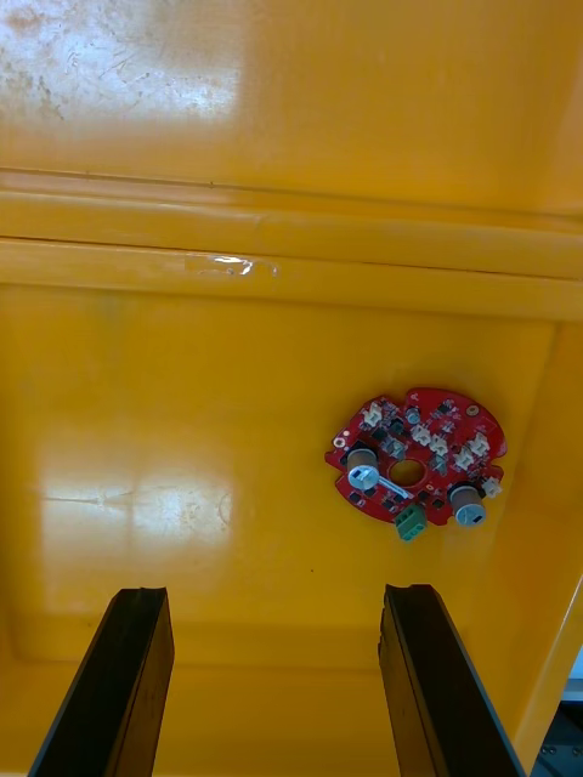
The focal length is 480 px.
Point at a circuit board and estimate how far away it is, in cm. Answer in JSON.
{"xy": [412, 468], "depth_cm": 26.3}
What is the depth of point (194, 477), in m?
0.267
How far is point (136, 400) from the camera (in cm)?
24.9
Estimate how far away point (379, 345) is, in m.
0.240
